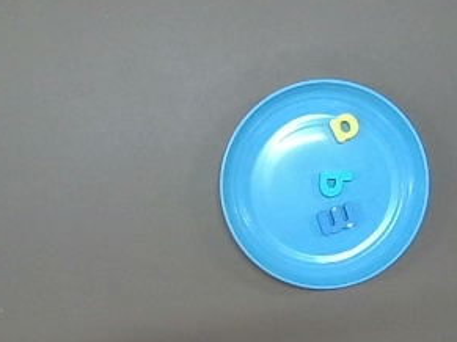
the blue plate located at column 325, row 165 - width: 20 cm
